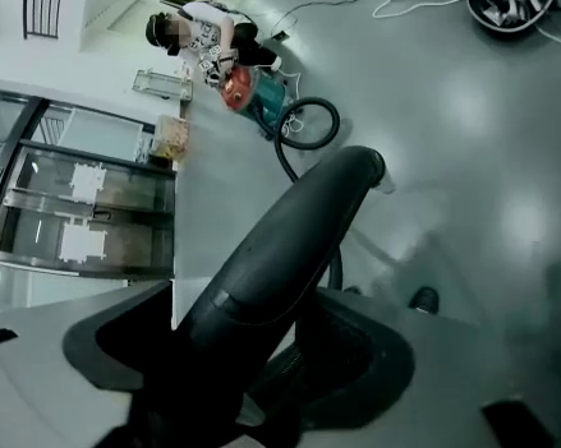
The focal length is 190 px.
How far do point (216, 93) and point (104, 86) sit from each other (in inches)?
82.84

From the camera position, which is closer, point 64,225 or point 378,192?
point 378,192

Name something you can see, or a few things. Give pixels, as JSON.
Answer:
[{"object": "handle", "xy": [286, 244]}]

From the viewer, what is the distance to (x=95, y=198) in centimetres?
182.3

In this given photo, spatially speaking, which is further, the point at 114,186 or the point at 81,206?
the point at 114,186

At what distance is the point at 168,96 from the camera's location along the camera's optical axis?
2.637 metres

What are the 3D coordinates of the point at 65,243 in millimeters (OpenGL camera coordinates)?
(-2540, -365, -1463)

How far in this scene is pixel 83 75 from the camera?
1.495 meters

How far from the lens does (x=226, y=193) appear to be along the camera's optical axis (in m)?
1.663

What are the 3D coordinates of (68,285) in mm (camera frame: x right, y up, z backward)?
(-2421, -882, -1425)

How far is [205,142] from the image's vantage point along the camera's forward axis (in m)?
2.143

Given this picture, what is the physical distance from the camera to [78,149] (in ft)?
5.534

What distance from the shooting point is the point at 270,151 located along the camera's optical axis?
1300mm

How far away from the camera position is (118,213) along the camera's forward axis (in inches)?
80.60

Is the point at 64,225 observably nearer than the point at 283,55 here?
No

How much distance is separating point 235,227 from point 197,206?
0.868m

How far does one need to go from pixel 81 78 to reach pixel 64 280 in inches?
125.38

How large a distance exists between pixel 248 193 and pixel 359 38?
48.94 inches
